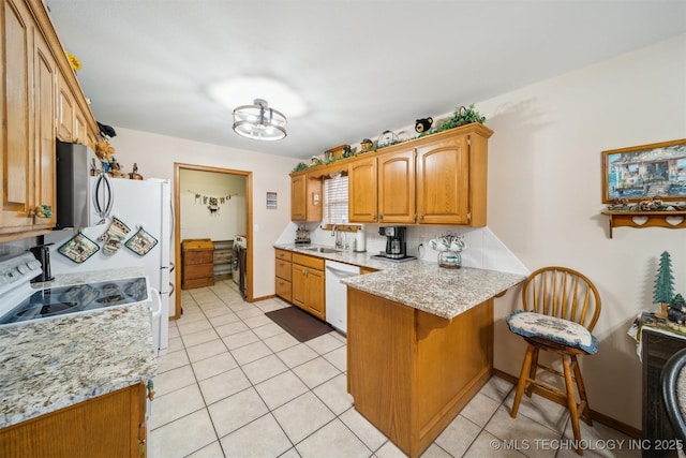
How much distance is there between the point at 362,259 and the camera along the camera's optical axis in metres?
2.81

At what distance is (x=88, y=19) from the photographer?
1.32 metres

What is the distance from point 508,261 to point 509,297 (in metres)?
0.31

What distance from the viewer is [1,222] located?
756mm

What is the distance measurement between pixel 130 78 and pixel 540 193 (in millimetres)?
3309

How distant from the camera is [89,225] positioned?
136cm

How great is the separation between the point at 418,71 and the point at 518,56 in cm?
63

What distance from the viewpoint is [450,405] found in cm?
166

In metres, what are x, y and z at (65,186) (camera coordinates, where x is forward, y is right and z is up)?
(1.25, -1.42, 0.22)

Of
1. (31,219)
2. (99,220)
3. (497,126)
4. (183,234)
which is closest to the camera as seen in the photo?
(31,219)

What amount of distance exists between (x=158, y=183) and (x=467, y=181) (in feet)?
9.62

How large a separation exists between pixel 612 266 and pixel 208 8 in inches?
114

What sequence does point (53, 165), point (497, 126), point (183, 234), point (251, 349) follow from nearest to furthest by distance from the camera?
point (53, 165) < point (497, 126) < point (251, 349) < point (183, 234)

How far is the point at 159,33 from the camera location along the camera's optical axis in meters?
1.41

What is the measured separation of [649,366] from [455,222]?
1.30 m

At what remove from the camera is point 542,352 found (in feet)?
6.33

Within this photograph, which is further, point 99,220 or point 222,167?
point 222,167

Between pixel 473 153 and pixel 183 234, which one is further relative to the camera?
pixel 183 234

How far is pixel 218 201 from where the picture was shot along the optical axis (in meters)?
5.41

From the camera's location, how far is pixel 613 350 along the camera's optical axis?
1640 millimetres

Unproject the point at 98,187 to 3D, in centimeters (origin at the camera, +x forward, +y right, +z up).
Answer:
(171, -172, 29)

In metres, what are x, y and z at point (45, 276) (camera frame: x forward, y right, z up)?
(1.76, -2.15, -0.34)

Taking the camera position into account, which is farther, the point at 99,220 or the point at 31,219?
the point at 99,220
